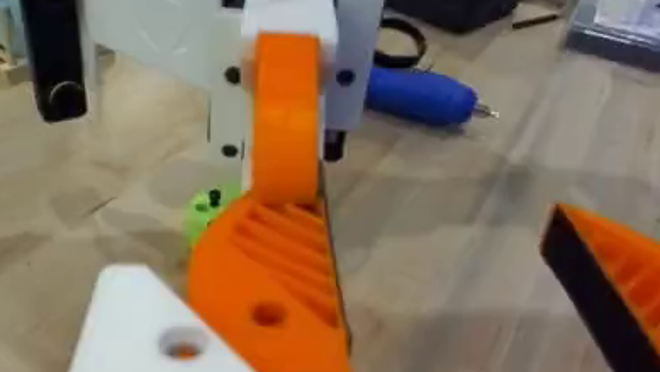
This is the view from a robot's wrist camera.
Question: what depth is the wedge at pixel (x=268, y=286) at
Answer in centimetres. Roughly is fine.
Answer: About 15 centimetres.

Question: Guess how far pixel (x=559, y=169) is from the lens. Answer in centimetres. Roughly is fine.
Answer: 57 centimetres or so.

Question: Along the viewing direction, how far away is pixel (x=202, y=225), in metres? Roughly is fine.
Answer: It's 0.40 metres away.

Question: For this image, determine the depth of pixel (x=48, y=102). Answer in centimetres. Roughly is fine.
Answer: Looks like 32 centimetres.

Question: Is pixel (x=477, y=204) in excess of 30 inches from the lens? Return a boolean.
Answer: False

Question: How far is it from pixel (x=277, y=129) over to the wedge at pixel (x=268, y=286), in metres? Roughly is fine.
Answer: The distance is about 0.05 metres.

